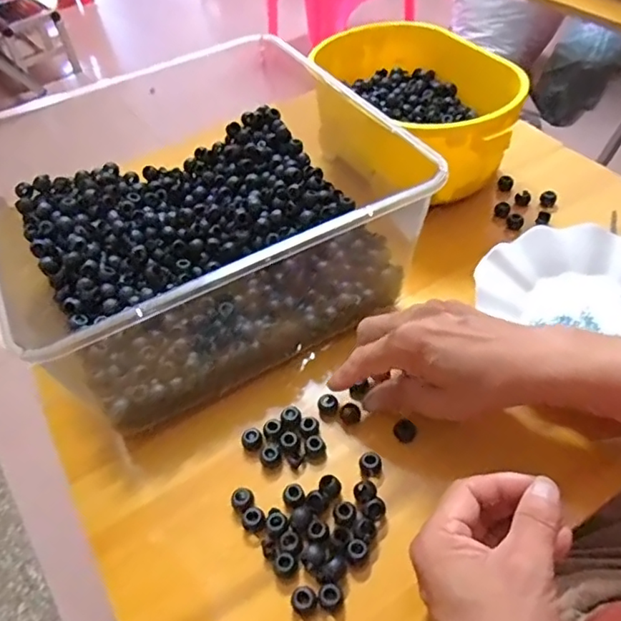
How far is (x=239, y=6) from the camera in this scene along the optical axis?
234.9cm

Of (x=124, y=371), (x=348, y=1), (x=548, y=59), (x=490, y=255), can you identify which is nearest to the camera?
(x=124, y=371)

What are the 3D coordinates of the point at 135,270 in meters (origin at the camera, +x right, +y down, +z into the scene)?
(-0.148, -0.034, 0.476)

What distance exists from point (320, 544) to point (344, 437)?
8.3 centimetres

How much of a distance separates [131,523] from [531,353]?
0.921 ft

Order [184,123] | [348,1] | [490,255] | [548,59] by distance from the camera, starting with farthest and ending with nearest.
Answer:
[184,123]
[548,59]
[348,1]
[490,255]

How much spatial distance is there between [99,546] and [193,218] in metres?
0.284

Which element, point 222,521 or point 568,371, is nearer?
point 568,371

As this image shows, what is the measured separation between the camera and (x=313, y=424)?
41.2cm

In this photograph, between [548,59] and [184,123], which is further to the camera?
[184,123]

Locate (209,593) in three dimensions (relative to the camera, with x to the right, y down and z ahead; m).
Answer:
(-0.063, 0.175, 0.348)

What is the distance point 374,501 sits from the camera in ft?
1.209

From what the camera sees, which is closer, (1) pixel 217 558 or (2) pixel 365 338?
(1) pixel 217 558

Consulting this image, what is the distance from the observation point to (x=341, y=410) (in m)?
0.422

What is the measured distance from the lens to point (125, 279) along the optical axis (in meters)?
0.469

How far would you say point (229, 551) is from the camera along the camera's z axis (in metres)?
0.364

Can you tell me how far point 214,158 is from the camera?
576mm

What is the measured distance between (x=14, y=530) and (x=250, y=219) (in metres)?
0.745

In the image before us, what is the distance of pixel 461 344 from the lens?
0.358m

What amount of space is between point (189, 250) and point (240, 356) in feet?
0.427

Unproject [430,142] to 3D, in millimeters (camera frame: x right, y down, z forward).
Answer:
(104, -147, 491)

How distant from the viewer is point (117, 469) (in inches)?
15.91

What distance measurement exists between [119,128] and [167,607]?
1.960m
